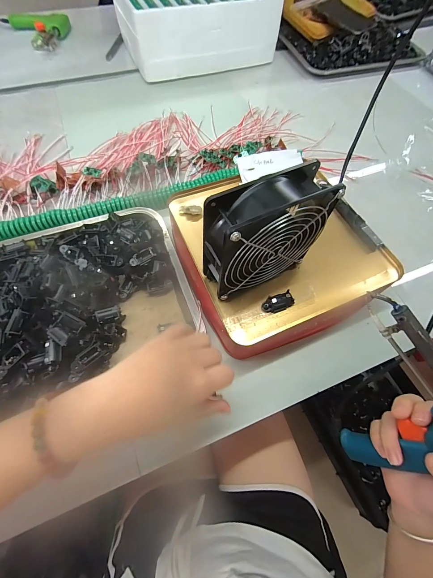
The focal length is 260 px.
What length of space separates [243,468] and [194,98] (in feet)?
2.516

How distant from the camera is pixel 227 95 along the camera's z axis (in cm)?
59.1

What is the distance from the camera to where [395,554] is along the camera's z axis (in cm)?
27.0

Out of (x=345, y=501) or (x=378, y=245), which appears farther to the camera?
(x=345, y=501)

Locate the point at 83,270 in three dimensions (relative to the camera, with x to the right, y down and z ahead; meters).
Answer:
(-0.168, -0.023, 0.325)

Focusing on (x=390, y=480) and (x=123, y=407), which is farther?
(x=390, y=480)

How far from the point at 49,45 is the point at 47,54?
0.071 feet

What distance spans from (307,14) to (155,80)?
467mm

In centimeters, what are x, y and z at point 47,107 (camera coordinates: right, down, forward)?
(-36.5, -39.1, 55.5)

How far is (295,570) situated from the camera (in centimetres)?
34.8

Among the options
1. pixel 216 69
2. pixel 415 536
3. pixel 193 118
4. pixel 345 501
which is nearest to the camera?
pixel 415 536

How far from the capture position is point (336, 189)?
220 millimetres

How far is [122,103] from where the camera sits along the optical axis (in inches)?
22.64

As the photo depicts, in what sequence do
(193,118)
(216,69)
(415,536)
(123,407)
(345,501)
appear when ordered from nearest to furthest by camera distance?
(123,407)
(415,536)
(193,118)
(216,69)
(345,501)

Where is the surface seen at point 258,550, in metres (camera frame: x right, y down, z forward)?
(0.059, 0.363, 0.356)

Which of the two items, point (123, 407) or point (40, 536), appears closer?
point (123, 407)

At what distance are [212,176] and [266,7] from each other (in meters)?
0.464

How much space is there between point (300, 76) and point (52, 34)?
64.3 cm

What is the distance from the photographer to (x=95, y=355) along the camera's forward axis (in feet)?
0.969

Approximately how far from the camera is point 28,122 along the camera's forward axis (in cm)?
53.4

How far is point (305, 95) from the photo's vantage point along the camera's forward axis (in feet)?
1.968

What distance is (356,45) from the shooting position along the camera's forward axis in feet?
2.094

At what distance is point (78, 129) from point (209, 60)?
354 mm
